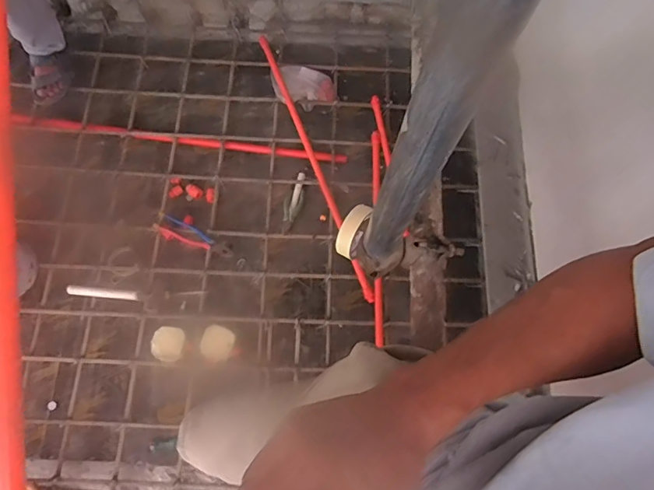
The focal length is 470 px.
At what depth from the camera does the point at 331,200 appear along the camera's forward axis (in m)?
1.416

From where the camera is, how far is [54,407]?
1281mm

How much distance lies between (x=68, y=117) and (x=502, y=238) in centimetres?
139.8

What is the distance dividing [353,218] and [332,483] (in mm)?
484

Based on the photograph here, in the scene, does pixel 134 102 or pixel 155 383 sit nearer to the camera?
pixel 155 383

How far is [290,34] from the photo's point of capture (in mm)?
1635

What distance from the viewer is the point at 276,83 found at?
1.518 metres

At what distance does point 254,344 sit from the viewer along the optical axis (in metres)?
1.299

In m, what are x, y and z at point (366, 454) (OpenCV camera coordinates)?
(0.024, 0.127, 0.283)

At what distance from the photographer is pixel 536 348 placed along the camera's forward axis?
338 mm

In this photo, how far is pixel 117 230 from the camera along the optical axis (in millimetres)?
1421

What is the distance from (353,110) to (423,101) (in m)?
1.260

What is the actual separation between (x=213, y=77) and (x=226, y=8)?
0.243 meters

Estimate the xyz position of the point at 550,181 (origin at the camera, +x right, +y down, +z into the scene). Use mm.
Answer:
(412, -117, 866)

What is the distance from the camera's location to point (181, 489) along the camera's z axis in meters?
1.223

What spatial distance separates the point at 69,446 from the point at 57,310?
36.9cm

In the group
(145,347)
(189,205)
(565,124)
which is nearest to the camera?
(565,124)

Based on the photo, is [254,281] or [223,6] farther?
[223,6]

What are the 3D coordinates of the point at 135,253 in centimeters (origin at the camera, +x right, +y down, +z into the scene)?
(-57.2, 2.4, 140.2)

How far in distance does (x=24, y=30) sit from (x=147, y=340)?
0.956 metres

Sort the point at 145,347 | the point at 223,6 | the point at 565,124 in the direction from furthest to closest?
1. the point at 223,6
2. the point at 145,347
3. the point at 565,124

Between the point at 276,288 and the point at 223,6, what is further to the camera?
the point at 223,6

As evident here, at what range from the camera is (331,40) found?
1673 mm
